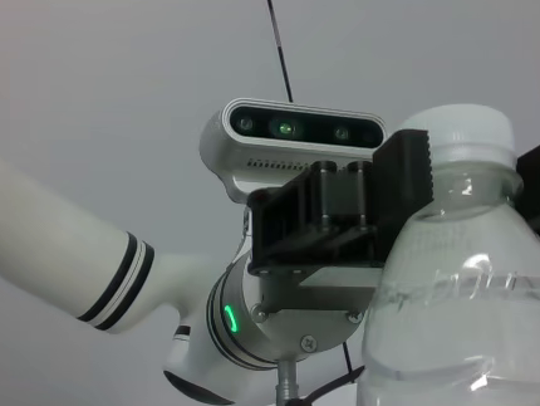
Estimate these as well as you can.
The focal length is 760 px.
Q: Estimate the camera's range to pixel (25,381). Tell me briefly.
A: 75.4 cm, roughly.
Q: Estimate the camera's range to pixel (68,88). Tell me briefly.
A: 71.2 cm, roughly.
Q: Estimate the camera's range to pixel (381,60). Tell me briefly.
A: 73.9 cm, roughly.
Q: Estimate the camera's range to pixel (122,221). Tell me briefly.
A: 73.9 cm, roughly.
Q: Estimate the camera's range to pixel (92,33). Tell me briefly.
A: 70.5 cm, roughly.
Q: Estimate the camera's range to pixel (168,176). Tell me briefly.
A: 73.7 cm, roughly.
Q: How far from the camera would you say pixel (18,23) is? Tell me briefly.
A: About 69.6 cm from the camera.
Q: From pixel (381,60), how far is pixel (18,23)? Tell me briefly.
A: 33.7 cm
